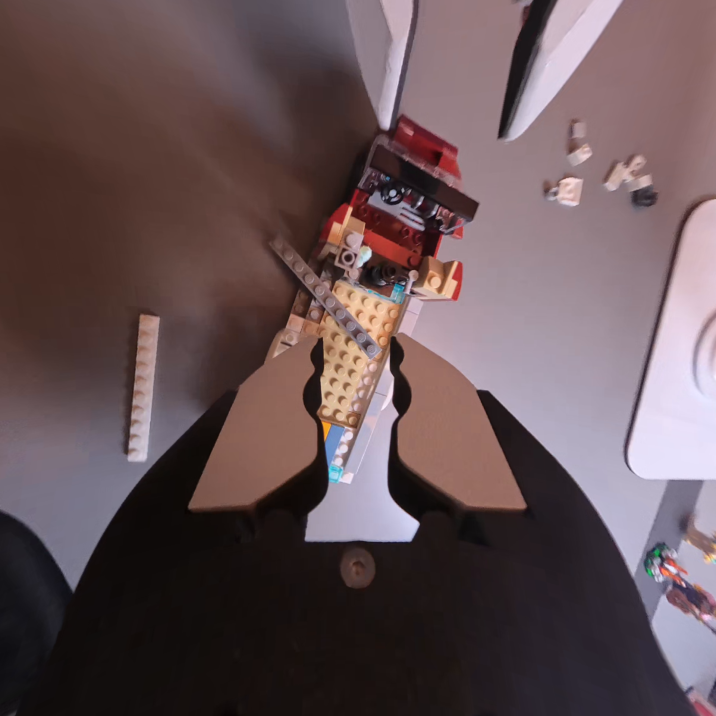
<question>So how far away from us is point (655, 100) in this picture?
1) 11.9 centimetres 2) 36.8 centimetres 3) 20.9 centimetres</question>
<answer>3) 20.9 centimetres</answer>
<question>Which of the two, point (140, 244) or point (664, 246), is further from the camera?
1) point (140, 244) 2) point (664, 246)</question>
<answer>2) point (664, 246)</answer>
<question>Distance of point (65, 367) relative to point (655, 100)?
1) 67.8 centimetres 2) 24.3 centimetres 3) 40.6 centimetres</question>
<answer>3) 40.6 centimetres</answer>
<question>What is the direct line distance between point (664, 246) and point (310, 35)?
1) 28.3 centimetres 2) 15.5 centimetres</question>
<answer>1) 28.3 centimetres</answer>
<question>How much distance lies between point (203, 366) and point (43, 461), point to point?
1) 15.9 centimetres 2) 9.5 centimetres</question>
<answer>2) 9.5 centimetres</answer>
